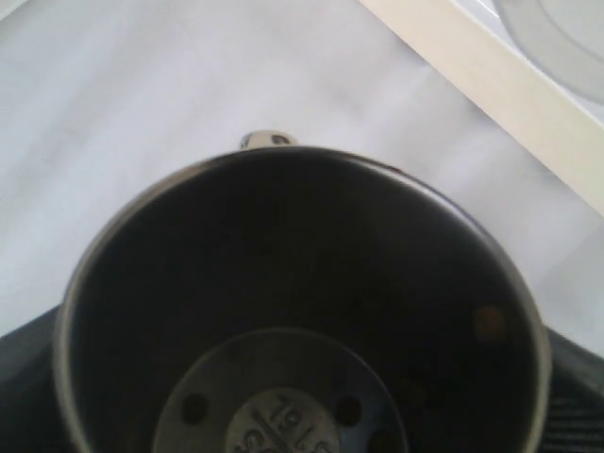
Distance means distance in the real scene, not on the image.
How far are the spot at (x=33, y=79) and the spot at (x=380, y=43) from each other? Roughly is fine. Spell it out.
Forty-six centimetres

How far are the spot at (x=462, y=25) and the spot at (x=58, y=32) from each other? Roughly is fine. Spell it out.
Fifty-three centimetres

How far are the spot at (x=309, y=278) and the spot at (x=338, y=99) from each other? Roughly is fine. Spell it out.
Fifty centimetres

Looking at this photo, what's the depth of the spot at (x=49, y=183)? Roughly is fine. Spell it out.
Sixty-one centimetres

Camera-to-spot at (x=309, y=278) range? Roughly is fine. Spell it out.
Eleven centimetres

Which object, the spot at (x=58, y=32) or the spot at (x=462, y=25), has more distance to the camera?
The spot at (x=58, y=32)

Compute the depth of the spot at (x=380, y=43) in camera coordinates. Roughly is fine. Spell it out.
Fifty-nine centimetres

